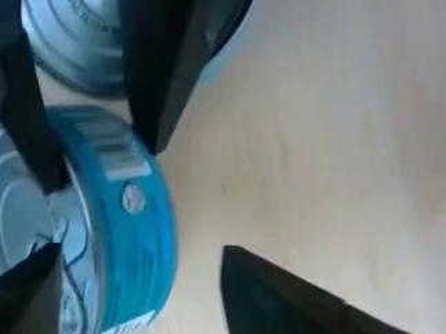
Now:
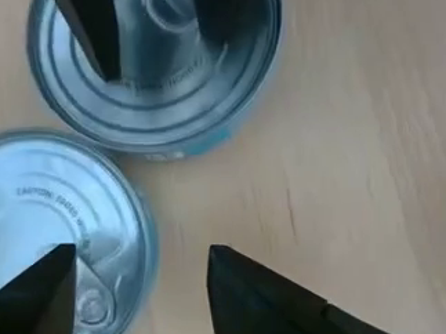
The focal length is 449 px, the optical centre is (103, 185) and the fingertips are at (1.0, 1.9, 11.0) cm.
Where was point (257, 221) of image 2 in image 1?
[249, 161]
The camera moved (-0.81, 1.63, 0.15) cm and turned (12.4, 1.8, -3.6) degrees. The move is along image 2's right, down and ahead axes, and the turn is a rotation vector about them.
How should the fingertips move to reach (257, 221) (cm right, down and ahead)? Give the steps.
Match in image 1: (249, 161)
Lens distortion: small
Without the rotation = (249, 161) rotated by (-12.4, -1.8, 3.6) degrees = (234, 267)
Parallax in y = 267 - 221 = 46 px
Pixels from centre = 267 - 185 = 82 px
Depth = (focal length * move down - pixels from centre * move ahead) / parallax = (449 * 1.63 - 82 * 0.15) / 46 = (731.87 - 12.3) / 46 = 719.57 / 46 = 15.6 cm
Right of the camera = (x - centre x) * depth / focal length = (257 - 103) * 15.6 / 449 = 5.4 cm
Down from the camera = (y - centre y) * depth / focal length = (221 - 185) * 15.6 / 449 = 1.3 cm
Offset = (right, down, depth) - fingertips = (5.4, 1.3, 15.6) - (1.0, 1.9, 11.0) = (4.4, -0.6, 4.6) cm
Would the fingertips close on that exact spot? no
